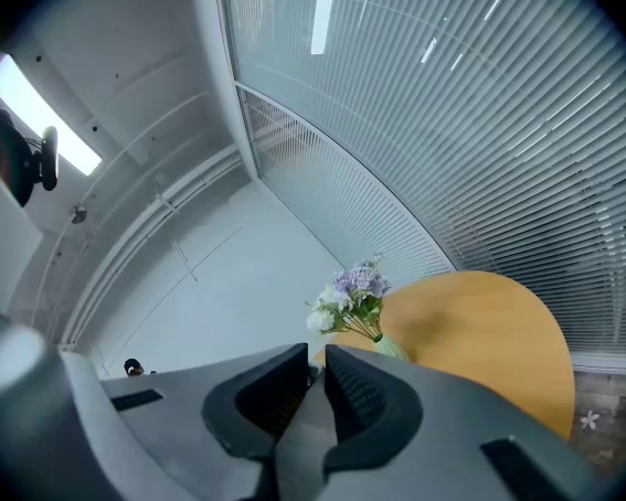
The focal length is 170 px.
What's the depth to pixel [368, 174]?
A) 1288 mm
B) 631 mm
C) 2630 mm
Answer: B
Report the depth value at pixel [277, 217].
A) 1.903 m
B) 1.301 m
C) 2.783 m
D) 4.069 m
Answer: A
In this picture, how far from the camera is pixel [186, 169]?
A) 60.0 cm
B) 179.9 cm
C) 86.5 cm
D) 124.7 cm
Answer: B
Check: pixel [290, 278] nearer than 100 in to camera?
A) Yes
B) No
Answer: A
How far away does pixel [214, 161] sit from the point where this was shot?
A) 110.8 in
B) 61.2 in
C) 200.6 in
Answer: B
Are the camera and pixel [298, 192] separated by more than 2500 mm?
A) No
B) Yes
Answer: A
